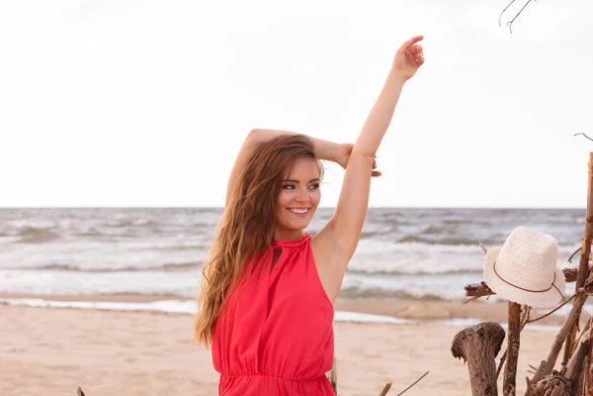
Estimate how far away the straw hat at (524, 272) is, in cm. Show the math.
Edges: (483, 277), (565, 277)
True size ~ 21.9 cm
Size in the image = 565 - 483 = 82 px
Focal length ~ 1530 px
Depth = focal length * true size / size in the image = 1530 * 21.9 / 82 = 408.6 cm
